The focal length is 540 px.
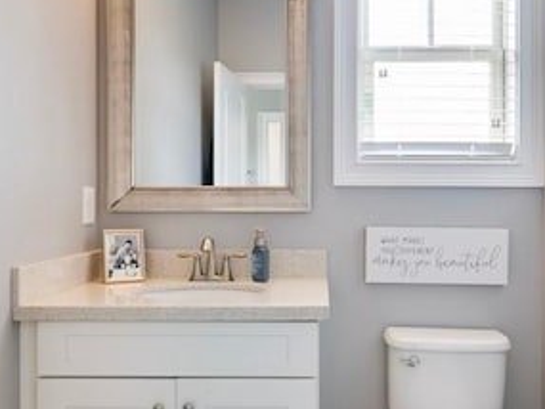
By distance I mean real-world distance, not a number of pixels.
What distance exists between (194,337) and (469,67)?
1.34 metres

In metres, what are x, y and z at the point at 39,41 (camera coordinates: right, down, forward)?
(-0.65, -0.46, 1.58)

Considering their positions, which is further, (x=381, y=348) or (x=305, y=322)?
(x=381, y=348)

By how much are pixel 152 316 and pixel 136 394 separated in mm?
205

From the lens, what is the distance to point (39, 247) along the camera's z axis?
158 cm

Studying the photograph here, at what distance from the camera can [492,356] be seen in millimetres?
1697

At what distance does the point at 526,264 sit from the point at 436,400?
0.58m

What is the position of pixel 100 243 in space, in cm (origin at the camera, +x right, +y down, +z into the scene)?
(-60, 14, 199)

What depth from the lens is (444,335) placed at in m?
1.75

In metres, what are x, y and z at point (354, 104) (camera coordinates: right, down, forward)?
(0.31, -0.36, 1.93)

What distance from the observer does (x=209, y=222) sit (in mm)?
1981

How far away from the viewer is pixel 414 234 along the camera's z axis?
1.88 m

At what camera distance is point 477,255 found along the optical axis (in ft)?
6.08

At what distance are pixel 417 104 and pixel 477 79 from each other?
9.2 inches

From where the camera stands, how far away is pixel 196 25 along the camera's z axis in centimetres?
199

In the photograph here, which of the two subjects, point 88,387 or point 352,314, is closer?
point 88,387

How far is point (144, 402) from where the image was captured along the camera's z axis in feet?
4.63

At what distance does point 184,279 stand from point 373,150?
817 mm

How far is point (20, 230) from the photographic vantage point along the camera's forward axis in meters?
1.48

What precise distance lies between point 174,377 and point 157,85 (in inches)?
42.1
